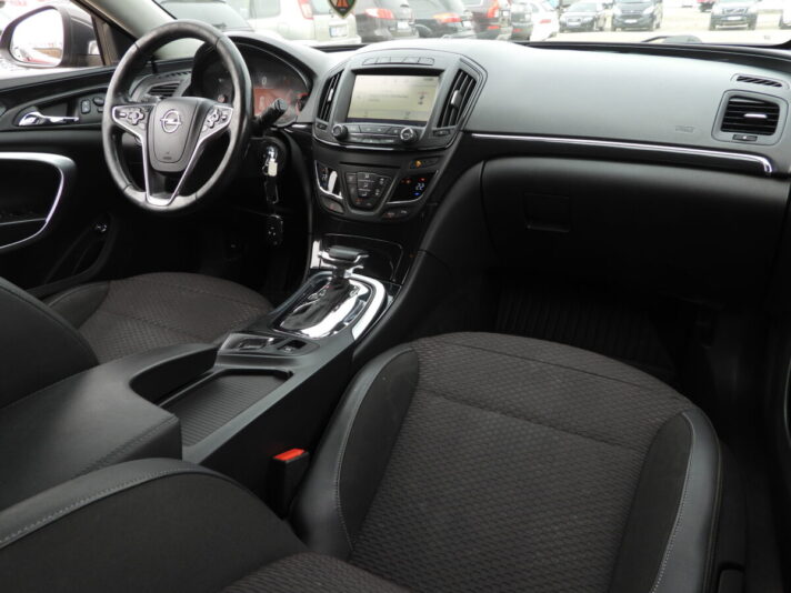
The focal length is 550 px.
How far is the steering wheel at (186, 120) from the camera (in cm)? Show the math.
Edge pixels: (175, 20), (174, 212)
Real size ≈ 39.0 cm
Size in the image = √((175 − 174)² + (212 − 20)²) = 192 px
Distance from the camera = focal length × real size ÷ size in the image = 550 × 39.0 ÷ 192 = 111.7 cm
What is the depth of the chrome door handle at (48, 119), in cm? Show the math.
Edge pixels: (18, 121), (79, 119)
Real size ≈ 13.5 cm
Size in the image = √((79 − 18)² + (121 − 119)²) = 61 px
Distance from the camera = focal length × real size ÷ size in the image = 550 × 13.5 ÷ 61 = 121.7 cm
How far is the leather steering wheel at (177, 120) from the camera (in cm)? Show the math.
Edge pixels: (177, 20), (177, 212)
Real size ≈ 38.9 cm
Size in the image = 212 − 20 = 192 px
Distance from the camera = focal length × real size ÷ size in the image = 550 × 38.9 ÷ 192 = 111.4 cm
